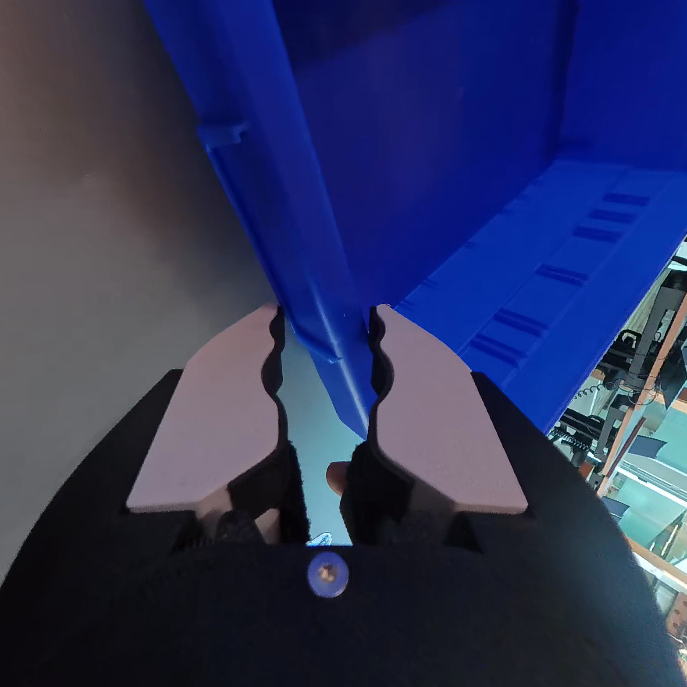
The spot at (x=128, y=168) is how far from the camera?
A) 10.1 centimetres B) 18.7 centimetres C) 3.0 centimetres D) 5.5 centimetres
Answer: A
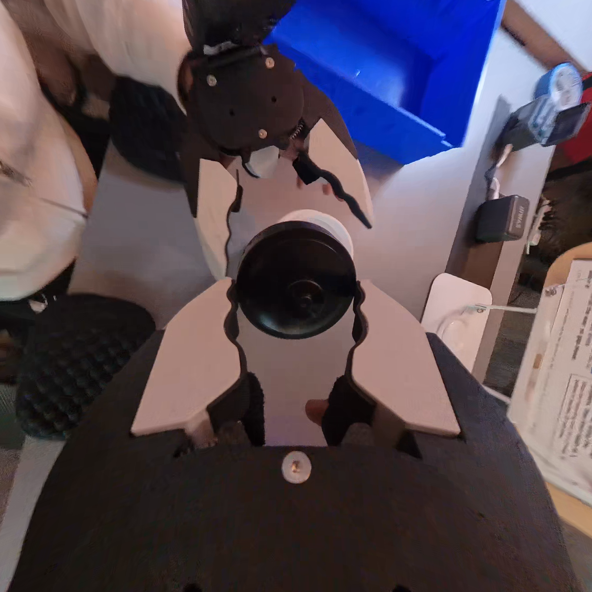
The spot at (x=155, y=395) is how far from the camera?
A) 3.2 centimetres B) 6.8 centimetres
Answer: B
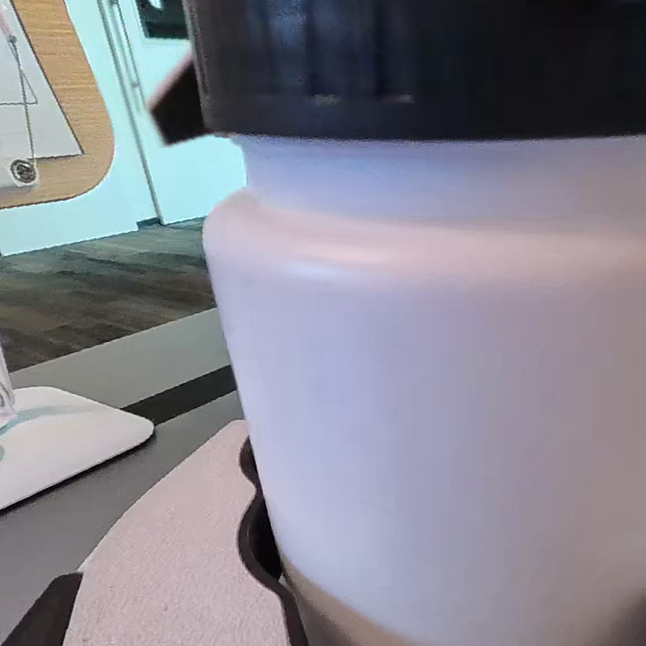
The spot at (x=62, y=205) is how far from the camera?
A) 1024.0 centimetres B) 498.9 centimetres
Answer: B
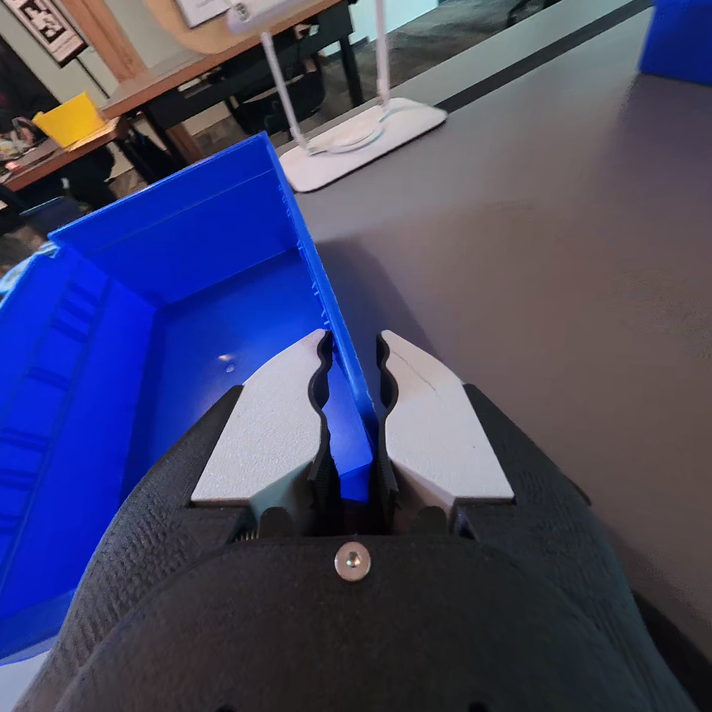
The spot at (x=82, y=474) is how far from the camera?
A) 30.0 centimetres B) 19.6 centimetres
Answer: B
